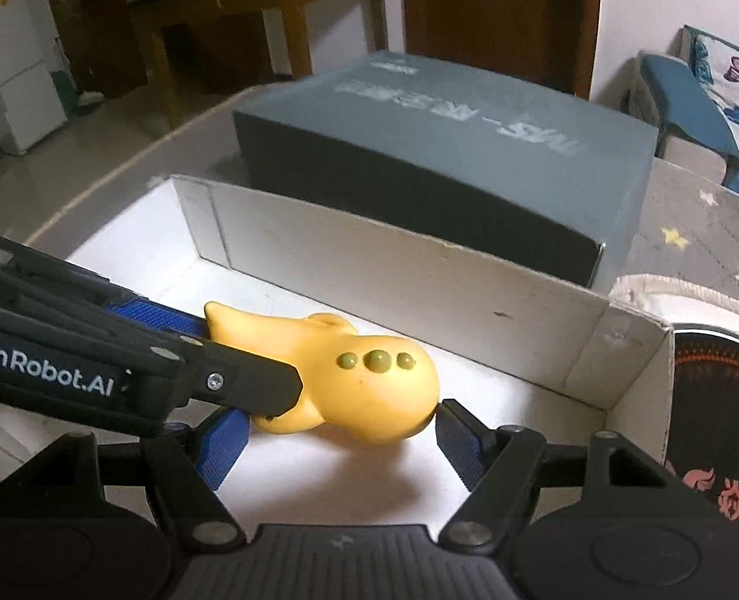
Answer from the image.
What's the camera's distance to the dark grey box lid at [447, 154], in cm? Use a full sentence.
Judging by eye, the dark grey box lid at [447, 154] is 21.8 centimetres from the camera.

From where this photo was taken, how far away is the white box at [400, 271], in cm? Use a full sentence.
The estimated depth of the white box at [400, 271] from the camera is 19.3 centimetres.

How far off is the toy at [371, 394] from whoever took this picture, in cm? Use a full sentence.
The camera sees the toy at [371, 394] at a depth of 13.1 centimetres.

